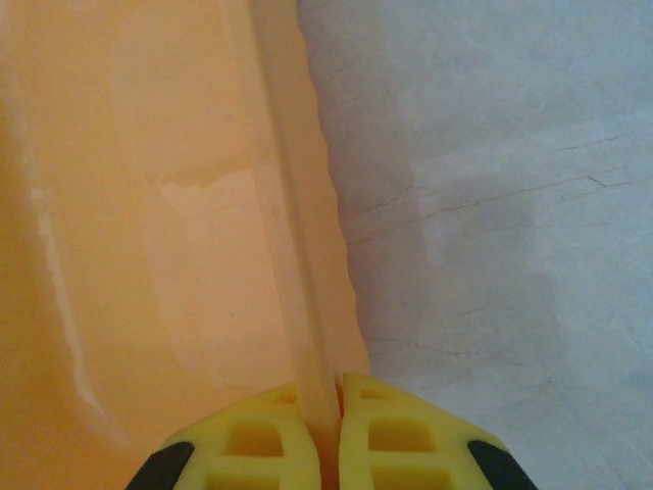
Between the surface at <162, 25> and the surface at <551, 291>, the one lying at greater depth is the surface at <162, 25>.
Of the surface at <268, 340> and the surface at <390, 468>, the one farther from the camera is the surface at <268, 340>.
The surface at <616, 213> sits 11.7cm from the camera.
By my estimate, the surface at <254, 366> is 14.6cm from the camera.
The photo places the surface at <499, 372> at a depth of 13.2cm.
